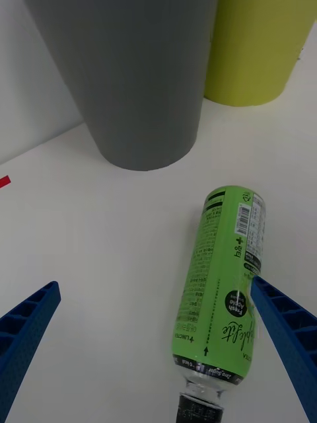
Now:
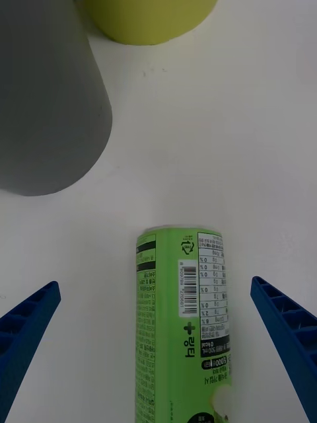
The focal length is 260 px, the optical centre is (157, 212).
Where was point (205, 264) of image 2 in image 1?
[255, 211]
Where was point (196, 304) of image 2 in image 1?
[246, 229]
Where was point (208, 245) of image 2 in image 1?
[258, 203]
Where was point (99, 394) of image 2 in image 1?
[143, 304]
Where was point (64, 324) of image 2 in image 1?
[128, 251]
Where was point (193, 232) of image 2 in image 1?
[251, 192]
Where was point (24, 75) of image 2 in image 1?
[183, 79]
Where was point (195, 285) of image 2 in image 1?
[247, 219]
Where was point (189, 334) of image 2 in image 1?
[239, 244]
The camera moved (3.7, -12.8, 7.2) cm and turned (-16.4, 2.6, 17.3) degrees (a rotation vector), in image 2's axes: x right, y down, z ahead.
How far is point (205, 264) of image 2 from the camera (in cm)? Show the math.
In image 1: (255, 211)
Lens distortion: small
With the camera's turn undone = (255, 211) rotated by (16.4, -2.6, -17.3) degrees = (231, 107)
Shift in y = 107 - 264 = -157 px
Pixels from centre = 107 - 212 = -105 px
Depth = (focal length * move down - pixels from centre * move ahead) / shift = (260 * (-12.8) - (-105) * 7.2) / (-157) = (-3328 - (-756)) / (-157) = -2572 / (-157) = 16.4 cm
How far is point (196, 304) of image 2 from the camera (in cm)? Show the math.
In image 1: (246, 229)
Lens distortion: small
With the camera's turn undone = (246, 229) rotated by (16.4, -2.6, -17.3) degrees = (226, 129)
Shift in y = 129 - 304 = -175 px
Pixels from centre = 129 - 212 = -83 px
Depth = (focal length * move down - pixels from centre * move ahead) / shift = (260 * (-12.8) - (-83) * 7.2) / (-175) = (-3328 - (-597.6)) / (-175) = -2730.4 / (-175) = 15.6 cm
